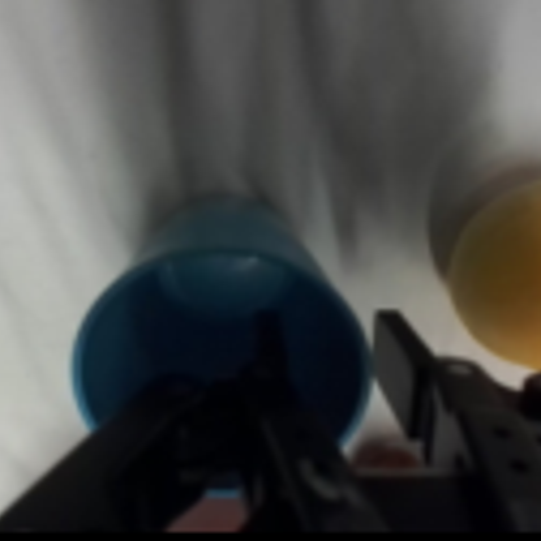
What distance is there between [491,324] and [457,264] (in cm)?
2.3

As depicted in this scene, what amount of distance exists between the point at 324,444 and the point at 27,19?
0.170 meters

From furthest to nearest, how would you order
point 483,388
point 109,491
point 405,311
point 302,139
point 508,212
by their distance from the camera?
point 405,311
point 302,139
point 508,212
point 483,388
point 109,491

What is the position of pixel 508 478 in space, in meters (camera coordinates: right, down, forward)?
(0.036, 0.032, 0.081)

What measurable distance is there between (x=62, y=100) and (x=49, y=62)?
0.013 metres

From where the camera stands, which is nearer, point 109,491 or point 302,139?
point 109,491

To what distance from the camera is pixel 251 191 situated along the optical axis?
0.199 m

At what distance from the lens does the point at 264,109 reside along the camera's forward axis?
188mm

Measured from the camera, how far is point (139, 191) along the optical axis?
198 millimetres

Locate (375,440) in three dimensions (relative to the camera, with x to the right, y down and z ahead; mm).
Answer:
(47, 77, 239)

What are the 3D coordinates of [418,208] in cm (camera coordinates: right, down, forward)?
(5.7, -2.4, 20.5)

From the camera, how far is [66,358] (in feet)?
0.740

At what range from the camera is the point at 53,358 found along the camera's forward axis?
0.737 ft

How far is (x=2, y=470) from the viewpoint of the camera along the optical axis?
0.248 meters

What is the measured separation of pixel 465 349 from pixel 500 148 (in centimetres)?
8.7

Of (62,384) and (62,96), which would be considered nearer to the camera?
(62,96)

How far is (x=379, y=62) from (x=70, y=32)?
10.8 cm

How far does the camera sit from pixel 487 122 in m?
0.194

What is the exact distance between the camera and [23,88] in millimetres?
182

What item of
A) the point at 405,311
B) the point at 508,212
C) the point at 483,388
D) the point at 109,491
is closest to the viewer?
the point at 109,491

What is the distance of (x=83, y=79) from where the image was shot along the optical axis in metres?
0.181

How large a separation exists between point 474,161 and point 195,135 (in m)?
0.105

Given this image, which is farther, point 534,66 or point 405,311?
point 405,311
